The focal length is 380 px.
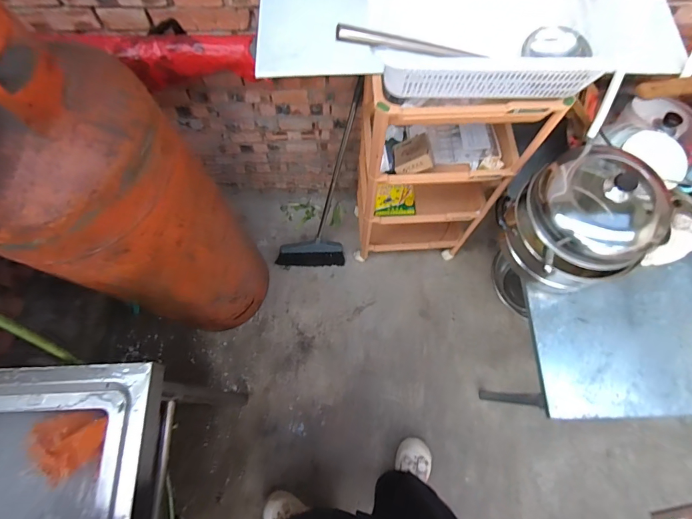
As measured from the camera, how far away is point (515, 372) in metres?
1.297

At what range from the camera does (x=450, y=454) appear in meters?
1.251

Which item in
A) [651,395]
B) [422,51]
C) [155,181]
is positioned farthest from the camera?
[651,395]

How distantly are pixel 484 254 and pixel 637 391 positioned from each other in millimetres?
695

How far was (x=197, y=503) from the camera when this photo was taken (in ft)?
4.134

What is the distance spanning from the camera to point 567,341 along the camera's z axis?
87.5cm

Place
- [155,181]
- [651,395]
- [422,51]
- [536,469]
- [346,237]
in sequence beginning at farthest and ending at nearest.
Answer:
[346,237]
[536,469]
[651,395]
[155,181]
[422,51]

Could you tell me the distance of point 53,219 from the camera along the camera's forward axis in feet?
1.902

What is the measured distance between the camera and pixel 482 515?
1165mm

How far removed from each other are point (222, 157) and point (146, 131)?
753mm

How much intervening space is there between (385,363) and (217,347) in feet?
2.103

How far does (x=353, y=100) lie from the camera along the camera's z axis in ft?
3.519

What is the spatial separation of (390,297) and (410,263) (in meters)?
0.158

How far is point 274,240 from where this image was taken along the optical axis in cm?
158.9

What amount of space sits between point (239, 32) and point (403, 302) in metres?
1.017

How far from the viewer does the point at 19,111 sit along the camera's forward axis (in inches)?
20.64

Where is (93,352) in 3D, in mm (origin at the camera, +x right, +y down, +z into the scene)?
(-947, 348, 1411)

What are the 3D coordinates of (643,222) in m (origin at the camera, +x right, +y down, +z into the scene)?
(0.631, -0.079, 0.801)

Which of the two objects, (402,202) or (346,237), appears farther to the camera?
(346,237)

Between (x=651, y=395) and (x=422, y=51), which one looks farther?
(x=651, y=395)

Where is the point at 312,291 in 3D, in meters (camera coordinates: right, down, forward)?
(-0.134, 0.126, 1.497)

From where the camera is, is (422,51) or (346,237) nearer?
(422,51)

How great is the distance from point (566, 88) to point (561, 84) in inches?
0.45
